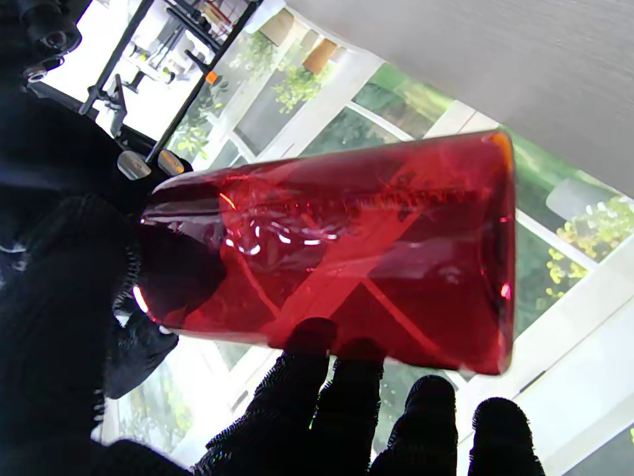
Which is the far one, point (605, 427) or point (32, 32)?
point (605, 427)

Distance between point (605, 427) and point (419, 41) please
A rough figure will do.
51 centimetres

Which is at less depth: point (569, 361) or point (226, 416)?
point (569, 361)

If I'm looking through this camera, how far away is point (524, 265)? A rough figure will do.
46 centimetres

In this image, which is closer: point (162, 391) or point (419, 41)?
point (419, 41)

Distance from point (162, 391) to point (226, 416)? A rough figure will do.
24 centimetres

